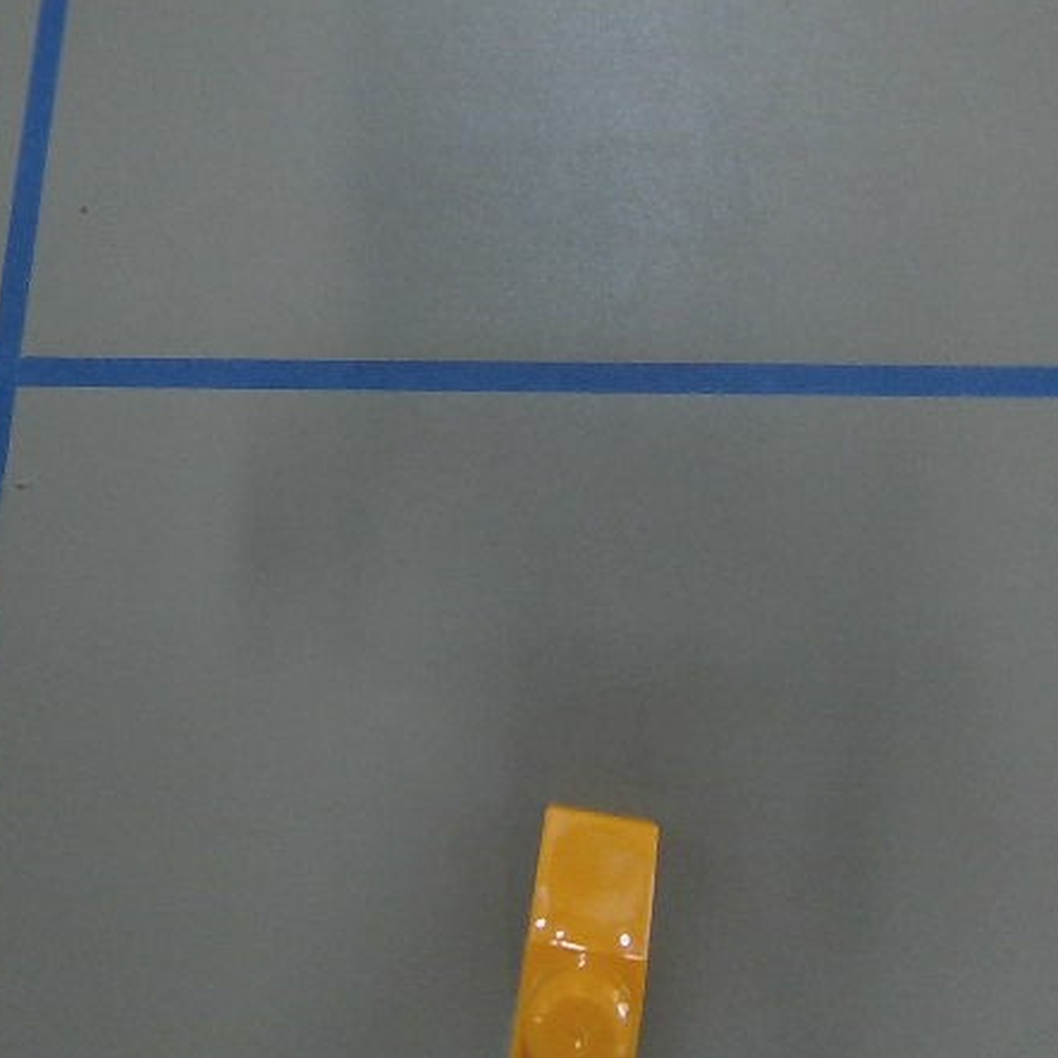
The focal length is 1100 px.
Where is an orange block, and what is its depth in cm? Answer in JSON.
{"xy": [591, 908], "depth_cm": 28.6}
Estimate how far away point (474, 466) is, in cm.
34.3
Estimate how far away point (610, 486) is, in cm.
33.9
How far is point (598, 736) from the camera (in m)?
0.324
